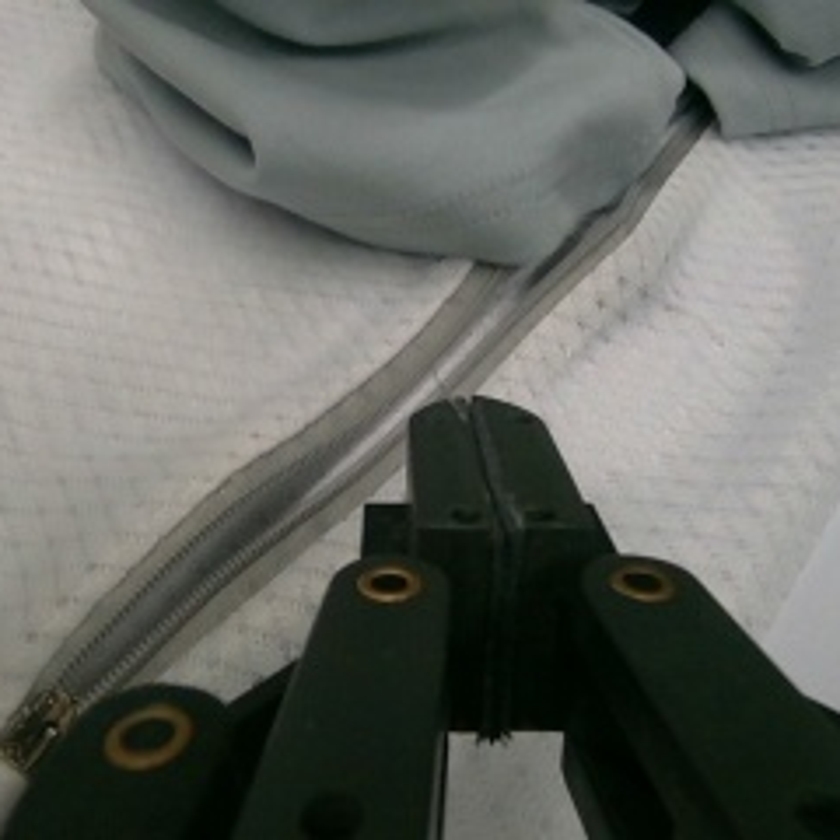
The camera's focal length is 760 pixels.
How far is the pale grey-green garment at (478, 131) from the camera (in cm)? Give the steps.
True span ≈ 11.5 cm
Edges: (166, 131), (663, 131)
Apparent span = 663 − 166 = 497 px
Distance from the camera = focal length × true span / apparent span = 760 × 11.5 / 497 = 17.6 cm
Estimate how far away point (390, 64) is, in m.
0.165
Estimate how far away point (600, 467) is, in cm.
14.4
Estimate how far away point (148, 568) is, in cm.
12.8
